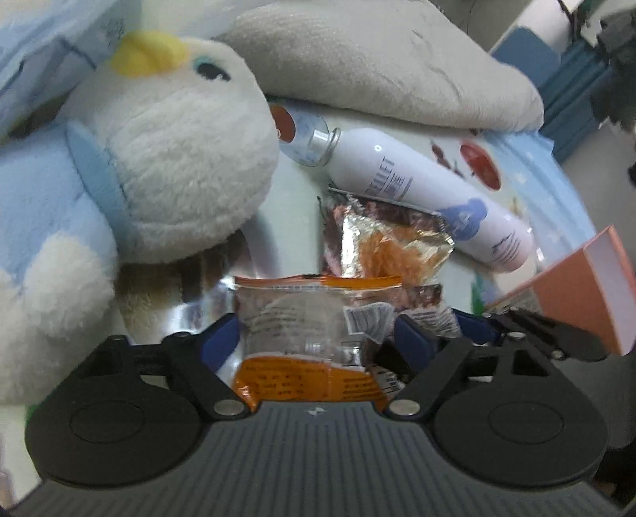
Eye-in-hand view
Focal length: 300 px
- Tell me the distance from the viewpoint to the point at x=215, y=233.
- Looks like 12.6 centimeters.
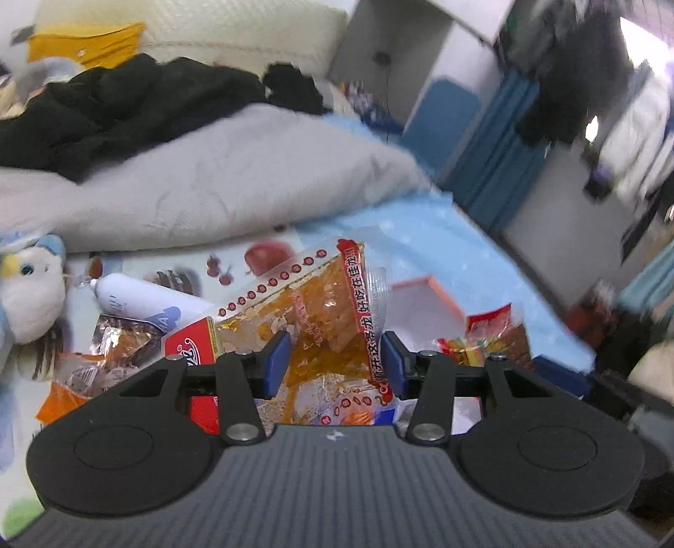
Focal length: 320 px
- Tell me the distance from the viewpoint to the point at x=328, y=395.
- Looks like 13.9 centimeters.
